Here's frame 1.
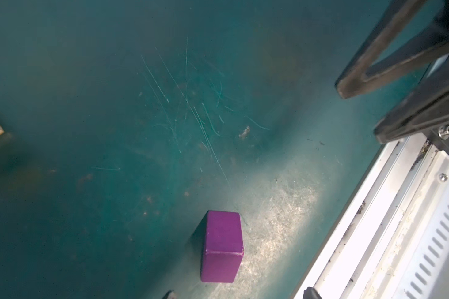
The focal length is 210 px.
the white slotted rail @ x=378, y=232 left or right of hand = right
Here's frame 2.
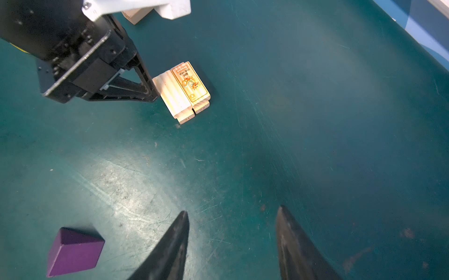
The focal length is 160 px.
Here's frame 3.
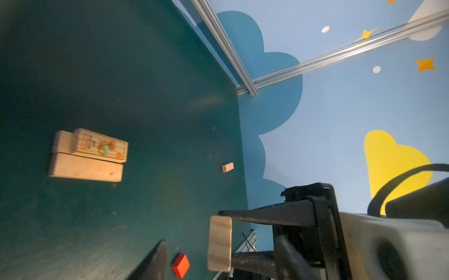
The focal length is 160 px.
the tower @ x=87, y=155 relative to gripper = left by 0.164 m, then up by 0.001 m, then forward by 0.116 m
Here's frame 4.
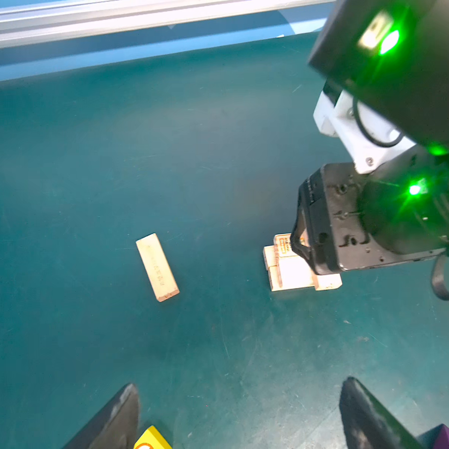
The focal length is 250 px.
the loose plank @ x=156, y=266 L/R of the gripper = left
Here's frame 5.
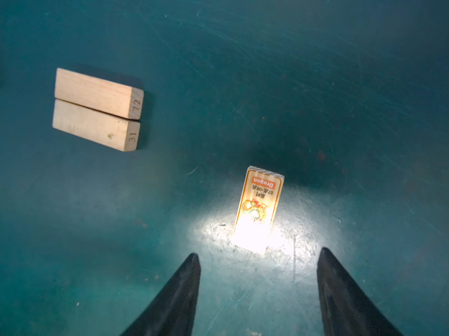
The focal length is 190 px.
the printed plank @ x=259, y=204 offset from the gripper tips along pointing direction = 0.053 m
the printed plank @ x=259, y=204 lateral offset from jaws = right by 0.008 m
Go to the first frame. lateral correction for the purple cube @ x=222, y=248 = left
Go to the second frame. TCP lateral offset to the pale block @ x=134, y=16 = left by 0.147 m
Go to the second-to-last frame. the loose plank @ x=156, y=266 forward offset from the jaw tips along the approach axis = 0.194 m
